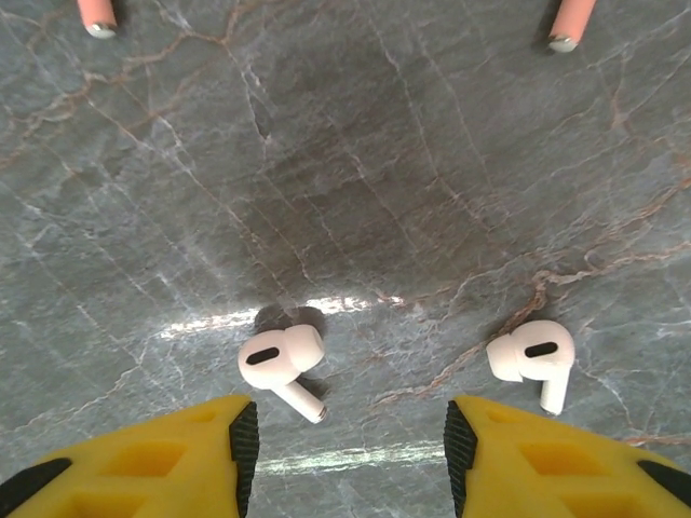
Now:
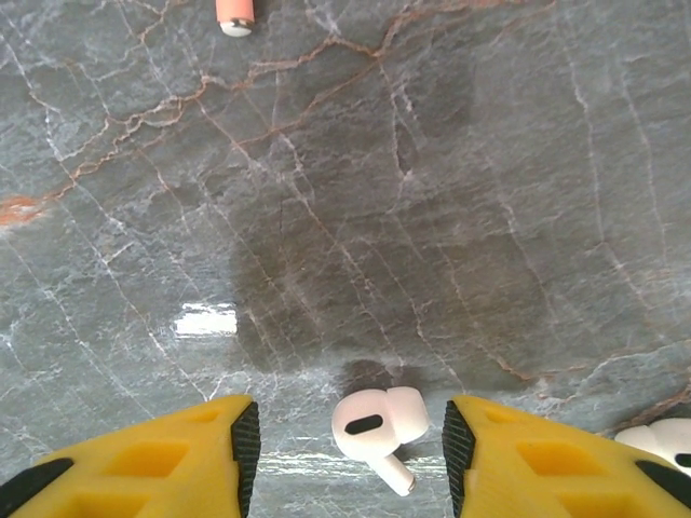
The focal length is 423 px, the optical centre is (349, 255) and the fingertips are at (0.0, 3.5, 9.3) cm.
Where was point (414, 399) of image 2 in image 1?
[310, 335]
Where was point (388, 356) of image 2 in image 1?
[283, 300]
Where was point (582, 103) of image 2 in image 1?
[394, 63]
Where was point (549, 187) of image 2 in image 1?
[383, 135]
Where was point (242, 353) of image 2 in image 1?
[161, 313]
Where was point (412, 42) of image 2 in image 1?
[250, 29]
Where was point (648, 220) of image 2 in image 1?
[469, 154]
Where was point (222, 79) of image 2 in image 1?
[102, 75]
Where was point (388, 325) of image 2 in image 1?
[278, 271]
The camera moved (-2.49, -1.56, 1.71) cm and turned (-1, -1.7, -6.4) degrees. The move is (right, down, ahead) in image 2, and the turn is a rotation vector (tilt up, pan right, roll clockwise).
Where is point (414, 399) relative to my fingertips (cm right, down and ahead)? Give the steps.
In image 1: (310, 335)
Lens distortion: small
Corrected for the turn = (310, 335) rotated by (1, 1.7, 6.4) degrees = (314, 323)
Disparity in x = 314 - 414 = -100 px
Pixels from centre = 314 - 349 = -35 px
Depth = (focal length * move right - pixels from centre * move ahead) / disparity = (423 * (-2.49) - (-35) * 1.71) / (-100) = (-1053.27 - (-59.85)) / (-100) = -993.42 / (-100) = 9.9 cm
Right of the camera = (x - centre x) * depth / focal length = (414 - 349) * 9.9 / 423 = 1.5 cm
Down from the camera = (y - centre y) * depth / focal length = (399 - 255) * 9.9 / 423 = 3.4 cm
From the fingertips = (right, down, depth) - fingertips = (1.5, 3.4, 9.9) - (0.0, 3.5, 9.3) = (1.5, -0.1, 0.6) cm
Between the fingers? maybe
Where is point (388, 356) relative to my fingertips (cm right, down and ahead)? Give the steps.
In image 1: (283, 300)
Lens distortion: small
Corrected for the turn = (283, 300) rotated by (1, 1.7, 6.4) degrees = (292, 285)
Disparity in x = 292 - 388 = -96 px
Pixels from centre = 292 - 349 = -57 px
Depth = (focal length * move right - pixels from centre * move ahead) / disparity = (423 * (-2.49) - (-57) * 1.71) / (-96) = (-1053.27 - (-97.47)) / (-96) = -955.8 / (-96) = 10.0 cm
Right of the camera = (x - centre x) * depth / focal length = (388 - 349) * 10.0 / 423 = 0.9 cm
Down from the camera = (y - centre y) * depth / focal length = (356 - 255) * 10.0 / 423 = 2.4 cm
From the fingertips = (right, down, depth) - fingertips = (0.9, 2.4, 10.0) - (0.0, 3.5, 9.3) = (0.9, -1.1, 0.7) cm
Between the fingers? maybe
